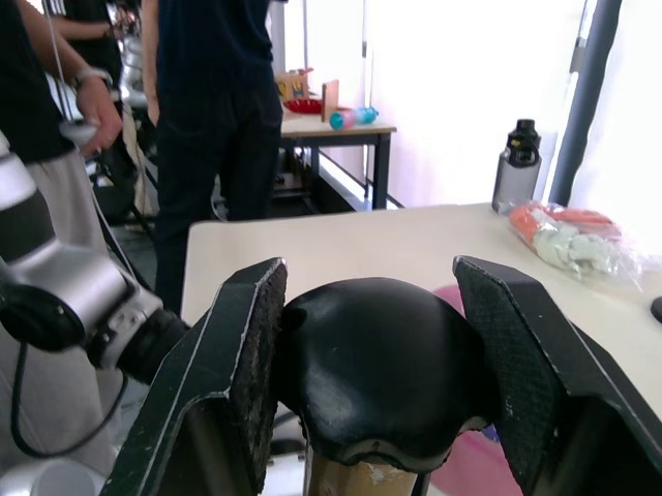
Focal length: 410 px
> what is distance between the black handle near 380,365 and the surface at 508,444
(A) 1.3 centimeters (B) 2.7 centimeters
B
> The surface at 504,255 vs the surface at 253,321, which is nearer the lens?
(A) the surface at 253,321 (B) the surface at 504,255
A
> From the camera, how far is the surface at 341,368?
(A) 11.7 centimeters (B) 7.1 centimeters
B
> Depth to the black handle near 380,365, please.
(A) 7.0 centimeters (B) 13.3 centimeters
A
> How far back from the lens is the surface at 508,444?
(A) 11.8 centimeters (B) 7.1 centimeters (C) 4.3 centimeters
B
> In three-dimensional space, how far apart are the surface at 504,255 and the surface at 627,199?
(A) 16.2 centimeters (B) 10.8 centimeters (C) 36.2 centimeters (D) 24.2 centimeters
C
